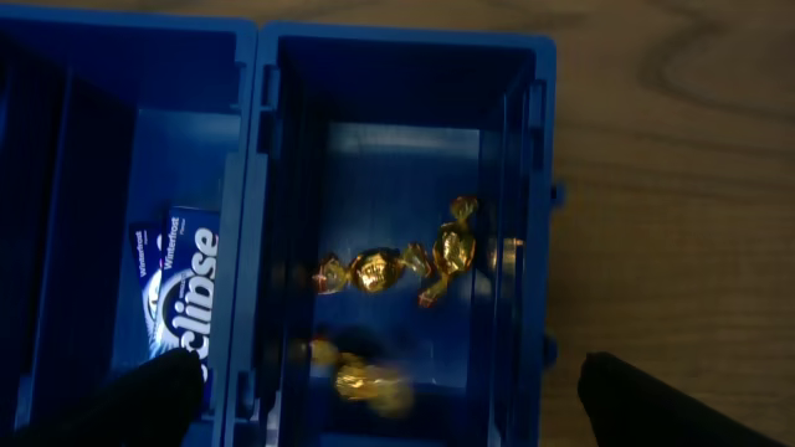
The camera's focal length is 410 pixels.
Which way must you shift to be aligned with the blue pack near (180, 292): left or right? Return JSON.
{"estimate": "left"}
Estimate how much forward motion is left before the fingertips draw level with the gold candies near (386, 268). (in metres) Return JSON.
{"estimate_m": 0.092}
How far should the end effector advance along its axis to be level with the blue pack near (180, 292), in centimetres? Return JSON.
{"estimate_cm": 5.4}
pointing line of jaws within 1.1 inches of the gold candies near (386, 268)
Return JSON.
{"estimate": false}
